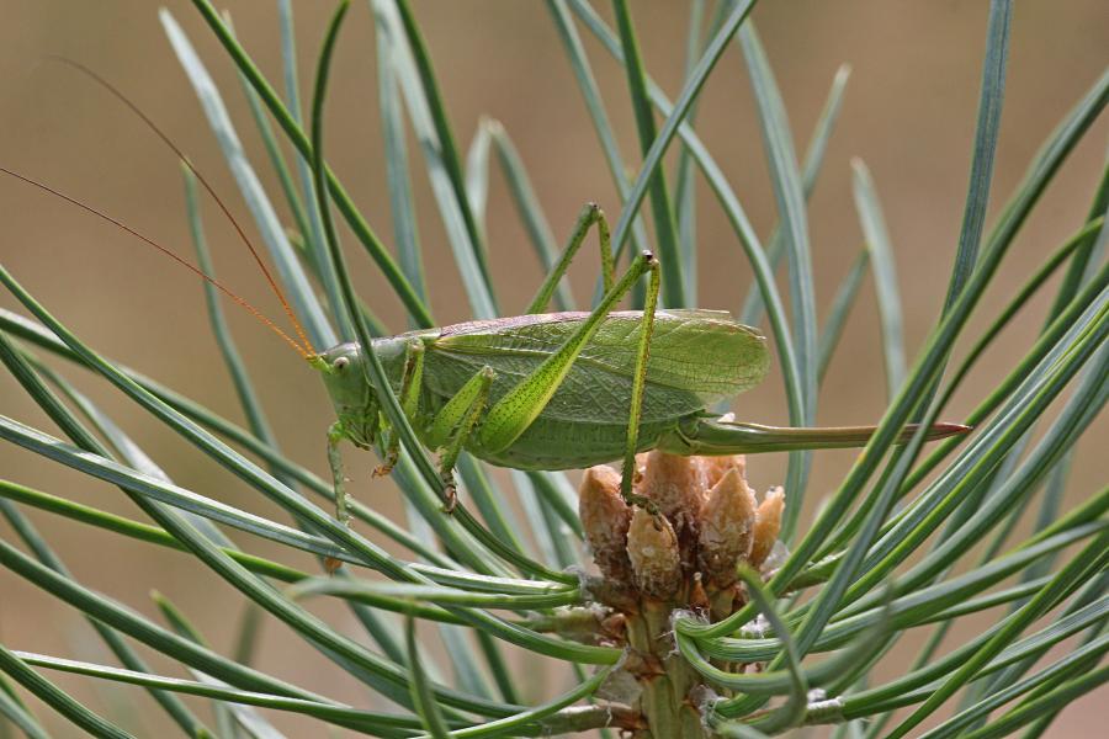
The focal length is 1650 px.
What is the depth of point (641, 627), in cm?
11.1
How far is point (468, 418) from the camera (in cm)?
12.8
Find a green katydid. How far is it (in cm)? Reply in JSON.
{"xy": [571, 382], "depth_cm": 13.1}
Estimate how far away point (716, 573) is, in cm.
11.1
